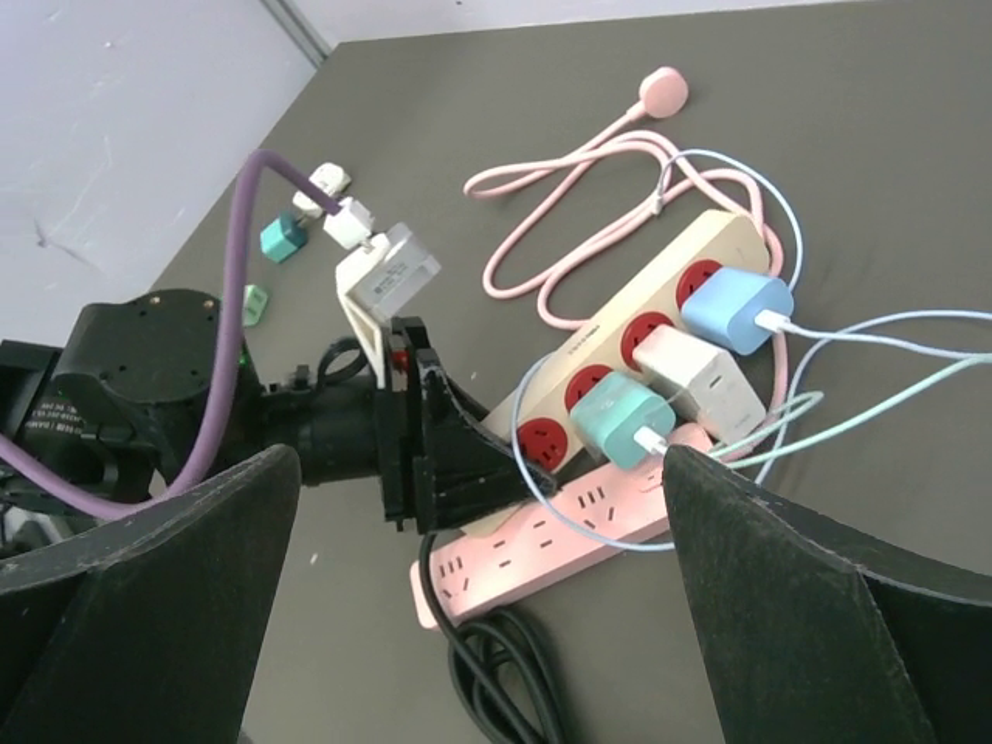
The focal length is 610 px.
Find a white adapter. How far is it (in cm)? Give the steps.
Location: (690, 371)
Edge pixels: (654, 330), (750, 432)
Size in the image = √((750 − 654)² + (432 − 330)²) = 140 px
Actual size ≈ 7.6 cm
Distance from the camera = focal length × actual size / size in the image = 610 × 7.6 / 140 = 33.1 cm
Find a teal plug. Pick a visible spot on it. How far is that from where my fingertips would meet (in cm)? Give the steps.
Where the fingertips would meet: pixel (480, 459), depth ≈ 14.9 cm
Teal plug: pixel (617, 406), depth ≈ 32.8 cm
Ahead = object depth − fingertip depth = 32.8 − 14.9 = 17.9 cm
Right of the fingertips ≈ 6.9 cm
Down from the fingertips ≈ -0.4 cm
Distance = √(ahead² + right² + down²) = √(17.9² + 6.9² + (-0.4)²) = 19.2 cm
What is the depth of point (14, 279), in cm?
77.9
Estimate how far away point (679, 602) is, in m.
0.33
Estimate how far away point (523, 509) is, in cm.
36.7
